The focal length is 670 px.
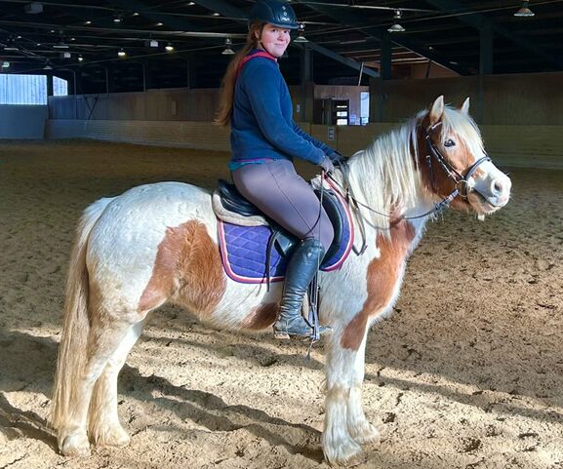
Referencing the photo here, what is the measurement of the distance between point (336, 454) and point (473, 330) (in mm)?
2186

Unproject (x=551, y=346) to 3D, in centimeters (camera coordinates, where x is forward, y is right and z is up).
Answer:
(435, 178, -74)

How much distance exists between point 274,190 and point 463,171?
0.82m

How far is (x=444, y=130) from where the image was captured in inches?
111

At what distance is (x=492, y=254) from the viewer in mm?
7023

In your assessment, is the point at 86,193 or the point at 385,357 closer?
the point at 385,357

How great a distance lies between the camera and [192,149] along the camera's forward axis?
2407cm

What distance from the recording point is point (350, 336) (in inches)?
115

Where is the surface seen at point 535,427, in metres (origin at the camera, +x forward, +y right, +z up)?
(3.21, 1.23, -0.94)

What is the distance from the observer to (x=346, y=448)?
2.89 metres

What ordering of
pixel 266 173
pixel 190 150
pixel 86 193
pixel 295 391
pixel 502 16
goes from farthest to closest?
pixel 190 150
pixel 502 16
pixel 86 193
pixel 295 391
pixel 266 173

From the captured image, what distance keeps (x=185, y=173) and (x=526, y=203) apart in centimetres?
752

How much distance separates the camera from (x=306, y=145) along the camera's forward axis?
2787mm

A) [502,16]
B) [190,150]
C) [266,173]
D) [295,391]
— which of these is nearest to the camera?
[266,173]

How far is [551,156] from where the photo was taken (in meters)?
15.9

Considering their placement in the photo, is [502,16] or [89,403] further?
[502,16]

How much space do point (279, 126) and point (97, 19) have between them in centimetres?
2169

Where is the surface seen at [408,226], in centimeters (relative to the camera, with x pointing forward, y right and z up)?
(304, 58, 4)

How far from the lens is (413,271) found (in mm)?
6428

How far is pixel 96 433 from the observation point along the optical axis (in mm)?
3028

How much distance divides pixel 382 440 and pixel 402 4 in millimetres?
16333

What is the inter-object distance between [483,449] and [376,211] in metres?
1.19

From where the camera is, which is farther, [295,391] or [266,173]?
[295,391]
